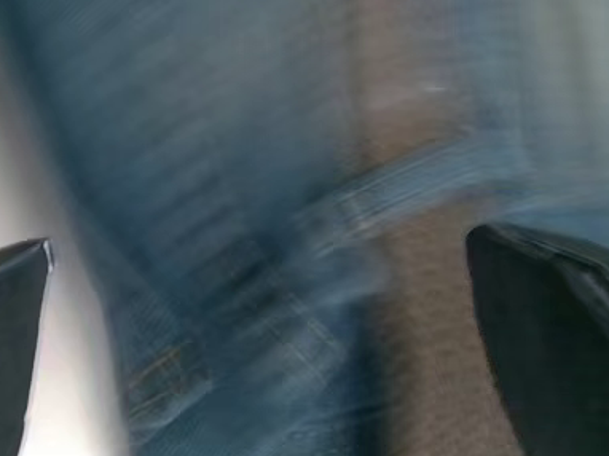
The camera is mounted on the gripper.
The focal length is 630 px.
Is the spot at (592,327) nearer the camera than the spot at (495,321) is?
yes

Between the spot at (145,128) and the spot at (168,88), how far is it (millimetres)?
approx. 12 mm

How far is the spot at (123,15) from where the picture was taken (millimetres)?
approx. 147 mm

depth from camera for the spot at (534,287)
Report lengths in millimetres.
approx. 84 mm

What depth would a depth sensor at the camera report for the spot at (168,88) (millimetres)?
approx. 149 mm

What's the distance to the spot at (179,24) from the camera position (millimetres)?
approx. 152 mm

